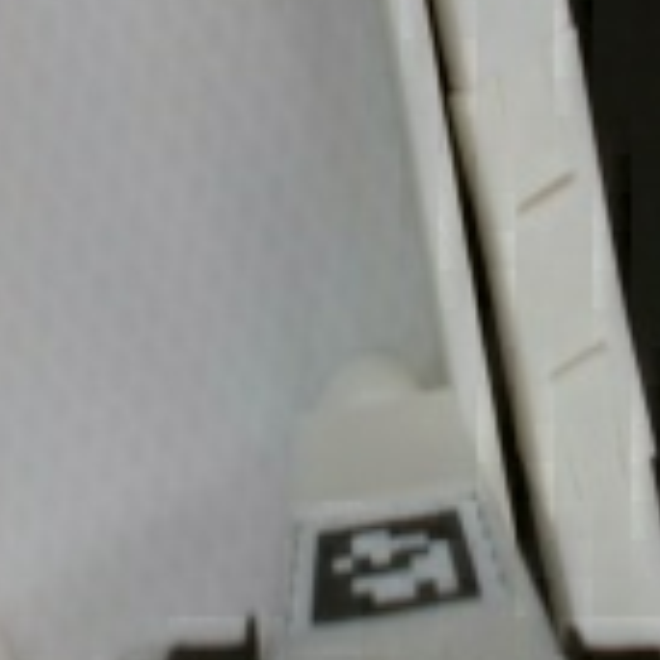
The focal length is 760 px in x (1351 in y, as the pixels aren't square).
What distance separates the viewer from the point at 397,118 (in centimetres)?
16.0

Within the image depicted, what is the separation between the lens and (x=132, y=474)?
0.556 ft

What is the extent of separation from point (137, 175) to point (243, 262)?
2.4 cm

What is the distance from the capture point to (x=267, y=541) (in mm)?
170

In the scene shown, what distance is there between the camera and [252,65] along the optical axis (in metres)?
0.160

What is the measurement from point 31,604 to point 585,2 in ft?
0.465

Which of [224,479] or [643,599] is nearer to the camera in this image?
[643,599]

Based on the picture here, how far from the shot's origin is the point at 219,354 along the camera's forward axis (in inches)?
6.55

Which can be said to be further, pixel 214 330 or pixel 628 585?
pixel 214 330

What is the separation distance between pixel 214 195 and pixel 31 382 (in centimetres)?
4.6

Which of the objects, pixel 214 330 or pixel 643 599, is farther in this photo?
pixel 214 330

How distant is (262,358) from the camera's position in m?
0.166

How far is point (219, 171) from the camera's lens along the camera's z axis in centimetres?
16.3

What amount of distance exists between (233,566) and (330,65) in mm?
65

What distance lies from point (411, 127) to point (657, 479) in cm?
8.0

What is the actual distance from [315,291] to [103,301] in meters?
0.045

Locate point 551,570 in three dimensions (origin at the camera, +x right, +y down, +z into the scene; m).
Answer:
(0.043, 0.027, 0.147)

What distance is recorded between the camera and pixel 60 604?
6.78 inches

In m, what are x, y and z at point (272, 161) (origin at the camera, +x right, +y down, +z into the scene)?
(-0.012, -0.020, 0.162)

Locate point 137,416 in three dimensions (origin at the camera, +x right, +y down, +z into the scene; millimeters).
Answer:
(-42, 11, 168)

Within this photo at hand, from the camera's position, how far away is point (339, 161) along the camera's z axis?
0.161 meters
